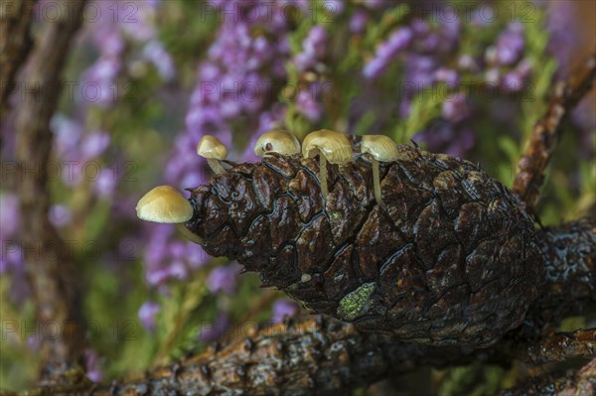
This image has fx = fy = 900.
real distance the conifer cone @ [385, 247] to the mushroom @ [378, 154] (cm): 1.4
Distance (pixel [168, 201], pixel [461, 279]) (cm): 4.5
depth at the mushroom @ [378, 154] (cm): 12.5
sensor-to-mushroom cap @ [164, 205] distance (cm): 11.9
